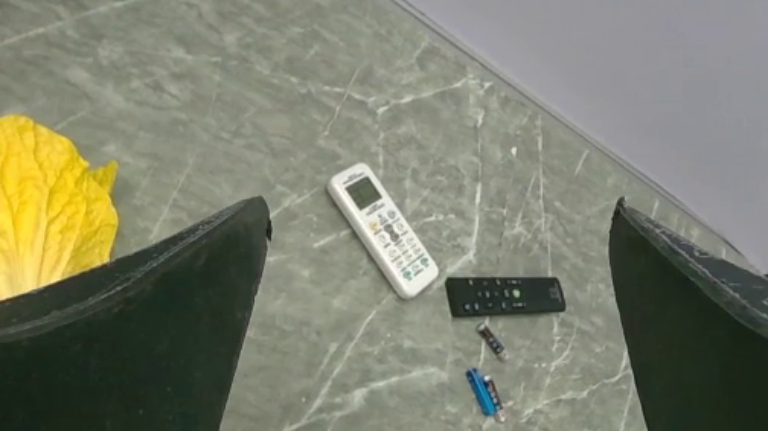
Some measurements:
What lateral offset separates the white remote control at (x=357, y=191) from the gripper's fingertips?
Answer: Probably 9.4 cm to the left.
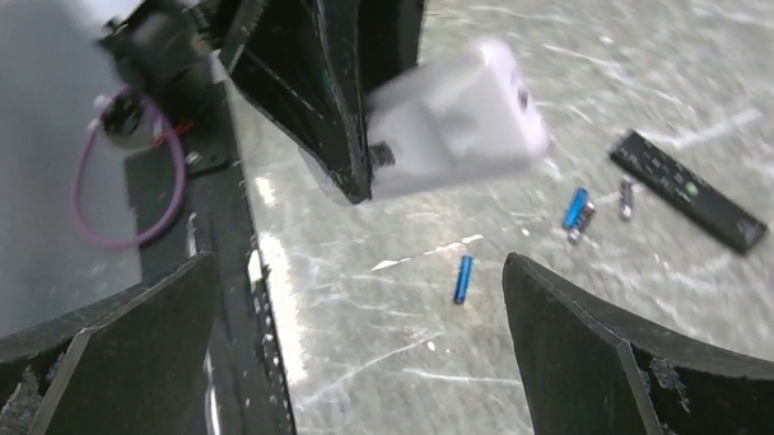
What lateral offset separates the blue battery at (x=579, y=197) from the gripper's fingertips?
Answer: Probably 20.2 cm to the right.
